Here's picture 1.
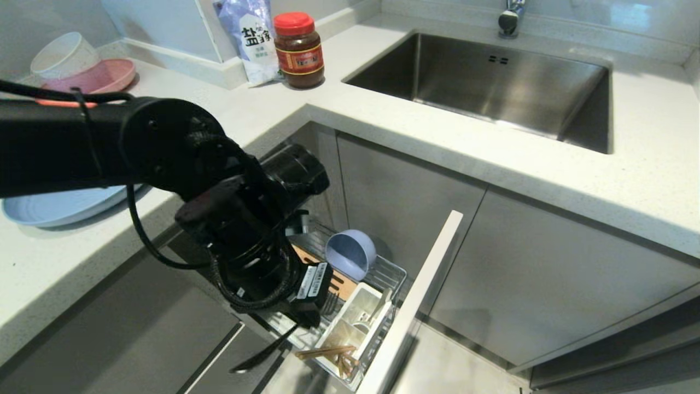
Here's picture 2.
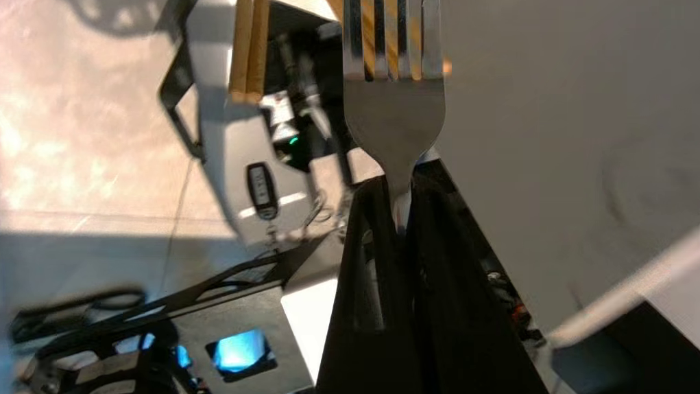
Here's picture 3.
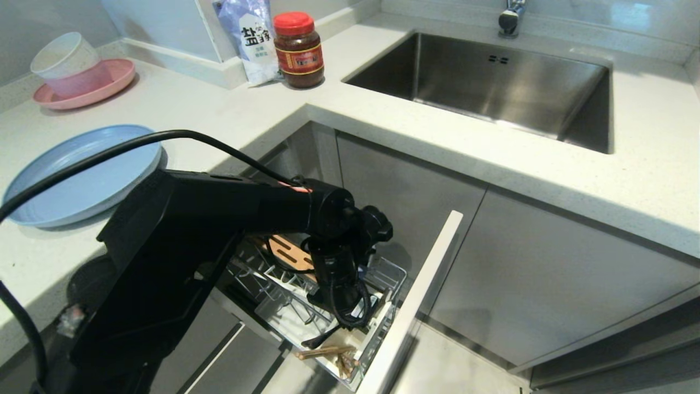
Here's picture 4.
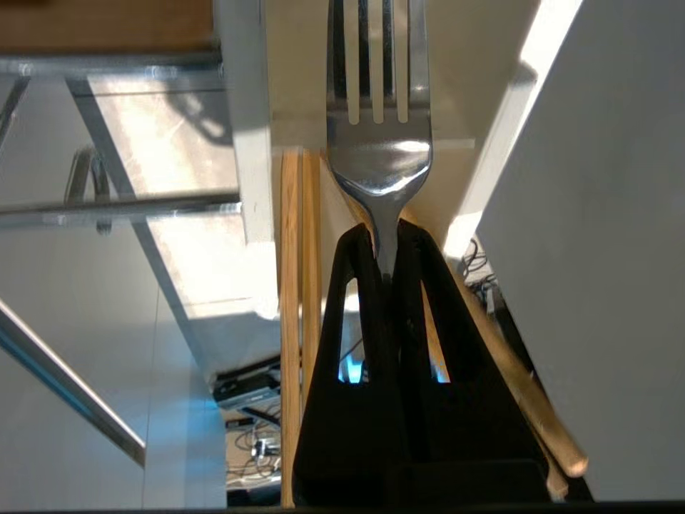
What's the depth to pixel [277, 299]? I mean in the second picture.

15.0 inches

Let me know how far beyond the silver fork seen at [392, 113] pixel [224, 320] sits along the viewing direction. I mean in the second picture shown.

10.4 inches

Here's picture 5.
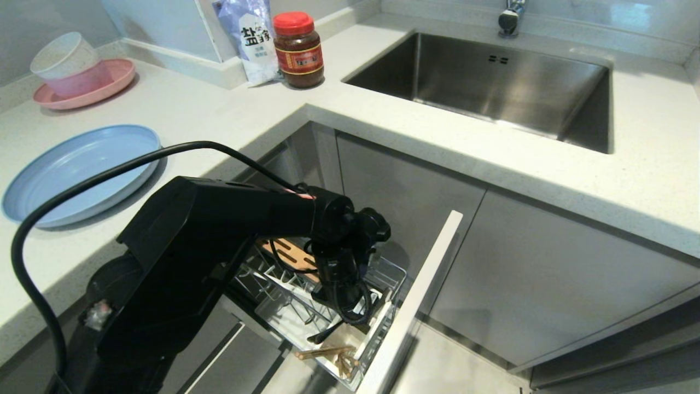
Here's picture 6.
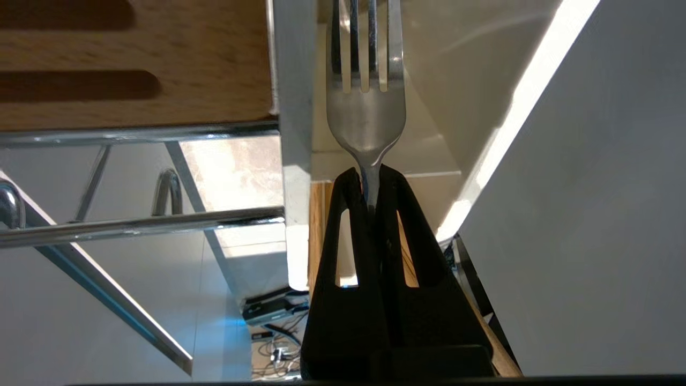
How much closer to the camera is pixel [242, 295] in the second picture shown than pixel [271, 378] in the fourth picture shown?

43.2 inches

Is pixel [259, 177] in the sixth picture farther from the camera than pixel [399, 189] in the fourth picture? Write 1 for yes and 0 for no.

1

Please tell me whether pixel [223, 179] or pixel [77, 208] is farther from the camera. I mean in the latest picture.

Pixel [223, 179]

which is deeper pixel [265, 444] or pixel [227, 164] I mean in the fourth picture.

Pixel [265, 444]

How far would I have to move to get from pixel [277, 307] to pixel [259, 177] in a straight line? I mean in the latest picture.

28.9 inches

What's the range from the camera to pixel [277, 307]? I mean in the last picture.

56.3 inches

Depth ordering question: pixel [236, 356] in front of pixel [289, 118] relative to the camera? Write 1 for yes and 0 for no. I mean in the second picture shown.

1

